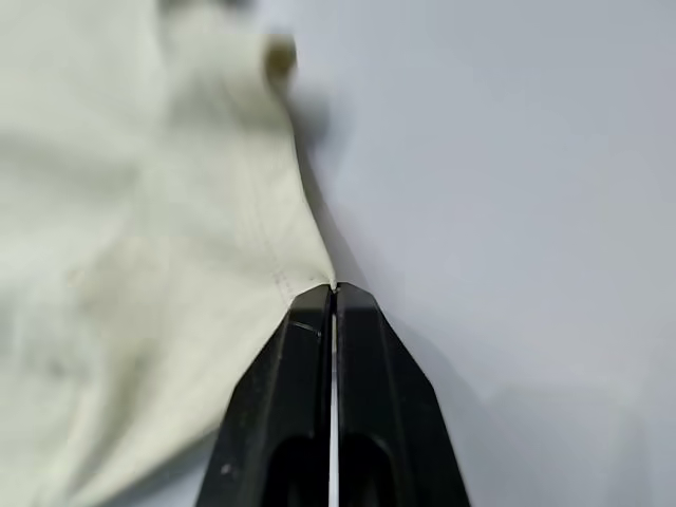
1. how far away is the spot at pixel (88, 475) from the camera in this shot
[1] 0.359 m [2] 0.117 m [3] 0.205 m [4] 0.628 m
2
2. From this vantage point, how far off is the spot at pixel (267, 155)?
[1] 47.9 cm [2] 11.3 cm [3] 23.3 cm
2
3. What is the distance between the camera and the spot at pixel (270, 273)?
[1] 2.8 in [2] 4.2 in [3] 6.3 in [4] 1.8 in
2
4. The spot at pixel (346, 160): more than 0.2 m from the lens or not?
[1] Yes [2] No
2
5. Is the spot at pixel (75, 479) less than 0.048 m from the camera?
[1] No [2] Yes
1
